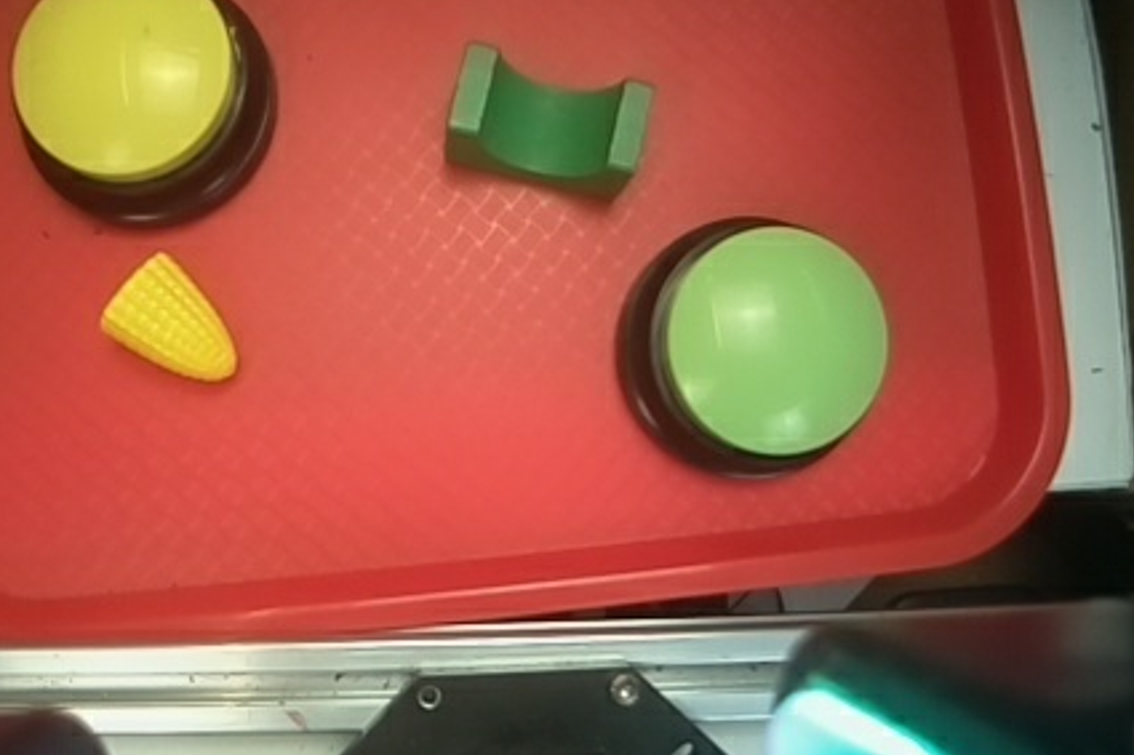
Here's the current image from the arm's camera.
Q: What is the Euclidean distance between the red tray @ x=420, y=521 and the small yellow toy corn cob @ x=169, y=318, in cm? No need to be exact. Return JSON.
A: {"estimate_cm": 10}
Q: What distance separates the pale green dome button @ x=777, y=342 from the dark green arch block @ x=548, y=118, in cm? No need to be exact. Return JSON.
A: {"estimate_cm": 10}
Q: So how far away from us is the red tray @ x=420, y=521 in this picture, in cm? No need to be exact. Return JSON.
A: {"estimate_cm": 29}
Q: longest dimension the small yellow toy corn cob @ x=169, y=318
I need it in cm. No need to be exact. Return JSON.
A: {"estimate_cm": 4}
